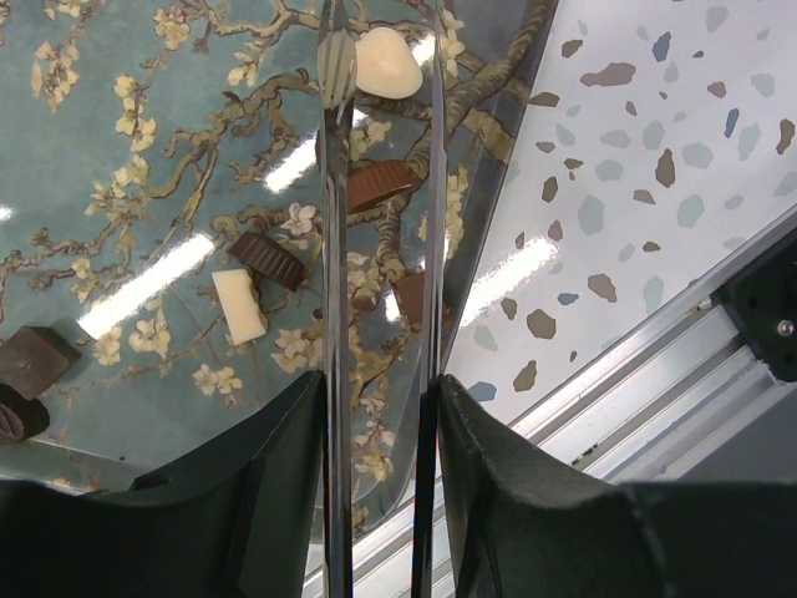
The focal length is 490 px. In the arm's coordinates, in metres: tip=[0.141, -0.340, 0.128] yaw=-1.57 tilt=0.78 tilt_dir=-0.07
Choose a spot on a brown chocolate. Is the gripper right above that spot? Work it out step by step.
Brown chocolate: at (255, 249)
Spot straight below the gripper: (373, 336)
Error right in the image ~ -0.054 m
Error up in the image ~ 0.044 m
Image right, in the arm's axes = (cos(yaw), sin(yaw)) = (cos(-1.57), sin(-1.57)) = (0.001, -1.000)
Image up, in the arm's axes = (-sin(yaw), cos(yaw)) = (1.000, 0.001)
Move = error right * image right + error up * image up = -0.054 * (0.001, -1.000) + 0.044 * (1.000, 0.001) = (0.044, 0.054) m
Goal = tip + move = (0.141, -0.340) + (0.044, 0.054) = (0.185, -0.286) m
Length of the move = sqrt(0.044**2 + 0.054**2) = 0.070 m
Lined up (within 0.02 m)? 0.070 >= 0.02, so no
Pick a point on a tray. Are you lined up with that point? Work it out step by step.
Tray: at (158, 121)
Spot straight below the gripper: (373, 336)
Error right in the image ~ -0.104 m
Error up in the image ~ 0.107 m
Image right, in the arm's axes = (cos(yaw), sin(yaw)) = (cos(-1.57), sin(-1.57)) = (0.001, -1.000)
Image up, in the arm's axes = (-sin(yaw), cos(yaw)) = (1.000, 0.001)
Move = error right * image right + error up * image up = -0.104 * (0.001, -1.000) + 0.107 * (1.000, 0.001) = (0.107, 0.104) m
Goal = tip + move = (0.141, -0.340) + (0.107, 0.104) = (0.248, -0.236) m
Length of the move = sqrt(0.107**2 + 0.104**2) = 0.149 m
Lined up (within 0.02 m)? 0.149 >= 0.02, so no
